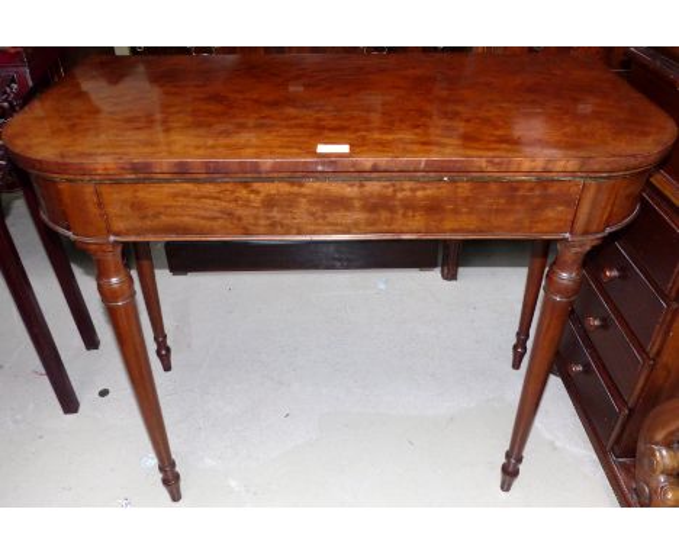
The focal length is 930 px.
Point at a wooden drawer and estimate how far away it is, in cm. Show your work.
Pixel: (608, 340)
Endpoints: (583, 277), (633, 392)
Apparent size = sqrt((633 - 583)**2 + (392 - 277)**2) = 125 px
Actual size ~ 25.5 cm
Distance = focal length * actual size / apparent size = 930 * 25.5 / 125 = 189.7 cm
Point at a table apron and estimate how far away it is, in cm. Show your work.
Pixel: (340, 206)
Endpoints: (100, 206), (575, 206)
Apparent size = 575 - 100 = 475 px
Actual size ~ 77.6 cm
Distance = focal length * actual size / apparent size = 930 * 77.6 / 475 = 151.9 cm
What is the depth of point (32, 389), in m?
2.210
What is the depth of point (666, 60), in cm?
171.6
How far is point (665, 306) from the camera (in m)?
1.694
